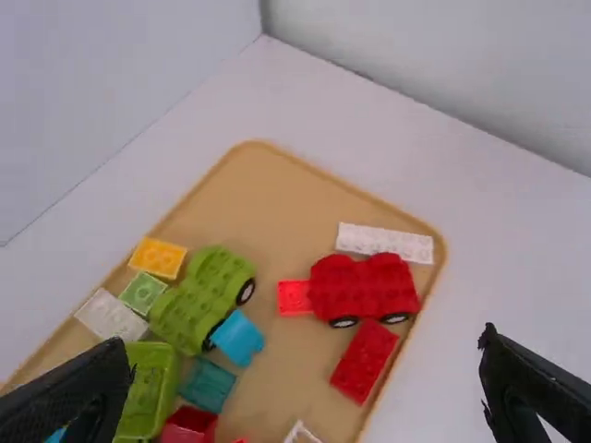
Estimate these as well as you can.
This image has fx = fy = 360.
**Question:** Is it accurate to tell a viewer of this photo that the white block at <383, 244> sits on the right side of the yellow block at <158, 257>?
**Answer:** yes

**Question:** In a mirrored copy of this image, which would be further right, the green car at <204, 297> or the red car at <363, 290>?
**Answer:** the green car

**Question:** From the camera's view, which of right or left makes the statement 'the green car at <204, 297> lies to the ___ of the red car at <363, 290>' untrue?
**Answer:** right

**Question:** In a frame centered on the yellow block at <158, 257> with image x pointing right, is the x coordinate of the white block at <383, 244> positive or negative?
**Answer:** positive

